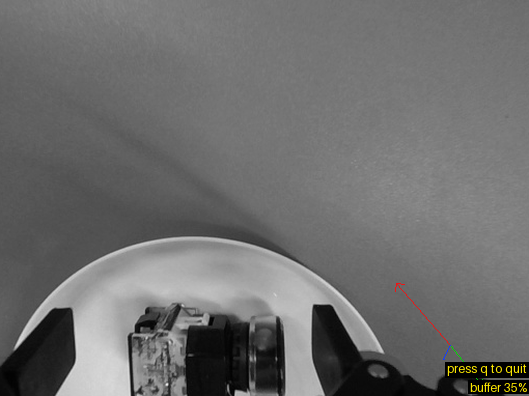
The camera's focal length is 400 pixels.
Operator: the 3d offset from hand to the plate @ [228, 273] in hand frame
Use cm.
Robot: Go 1.4 cm to the right, 0.7 cm up and 2.8 cm forward.
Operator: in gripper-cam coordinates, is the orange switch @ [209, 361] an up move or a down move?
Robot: Down.
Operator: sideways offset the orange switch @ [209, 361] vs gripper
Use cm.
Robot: Looks like 0.5 cm to the right.
